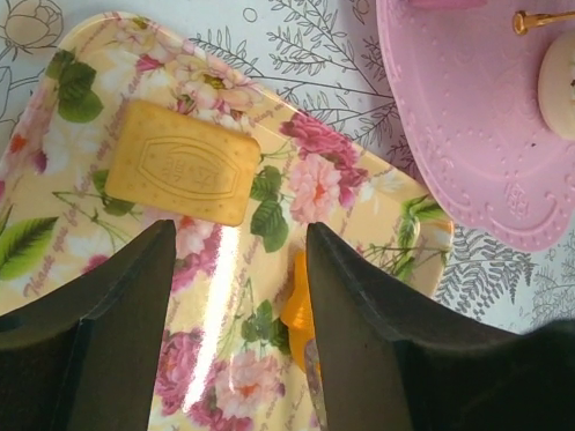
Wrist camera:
Need to know: does aligning with the yellow biscuit at x=183, y=169 require a leftward move of the jaws?

Yes

Is the yellow biscuit at x=183, y=169 beyond where the jaws end up after a 0.6 inches advance along their pointing direction?

Yes

How far do the arm's fingertips sit from the floral tray at x=50, y=228? Use inches.

About 2.7 inches

